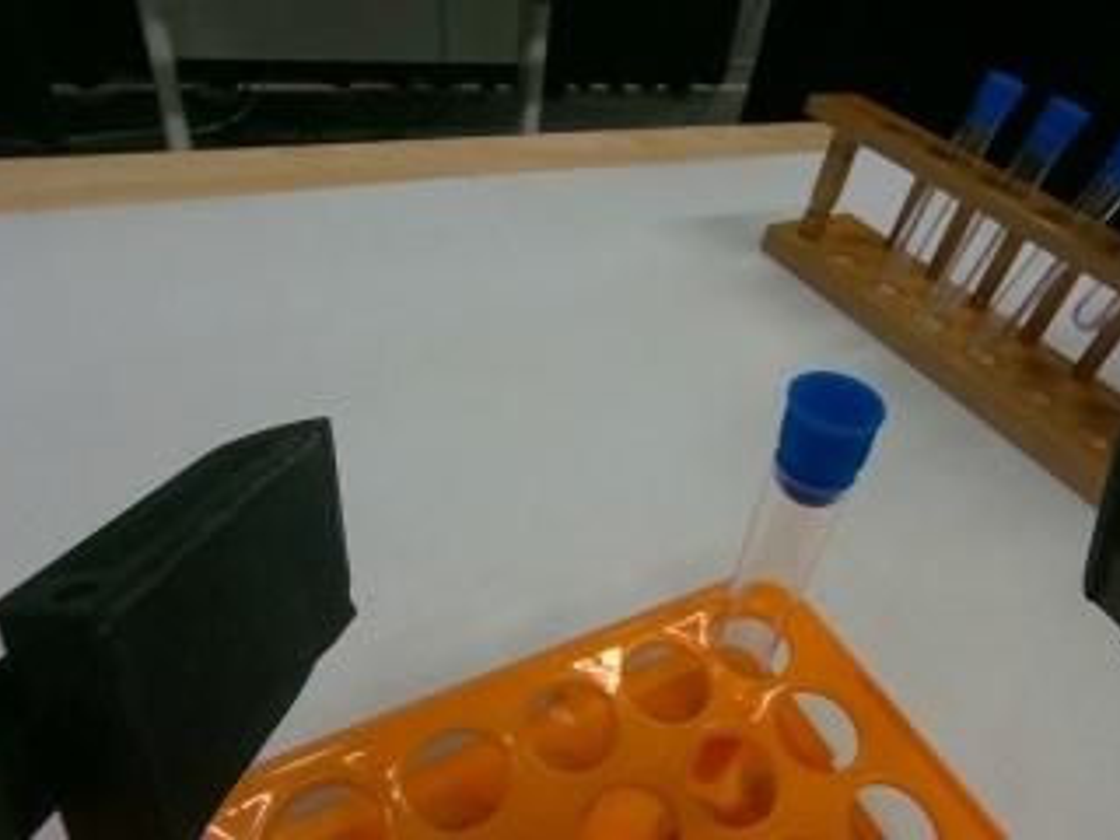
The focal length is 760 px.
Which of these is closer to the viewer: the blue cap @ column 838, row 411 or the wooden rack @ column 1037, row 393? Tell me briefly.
Looks like the blue cap.
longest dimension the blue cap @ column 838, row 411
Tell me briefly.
I'd say 2.1 centimetres.
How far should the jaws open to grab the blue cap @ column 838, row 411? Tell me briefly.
Just about 1.4 centimetres.
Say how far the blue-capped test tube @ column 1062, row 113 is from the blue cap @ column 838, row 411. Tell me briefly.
roughly 24.8 centimetres
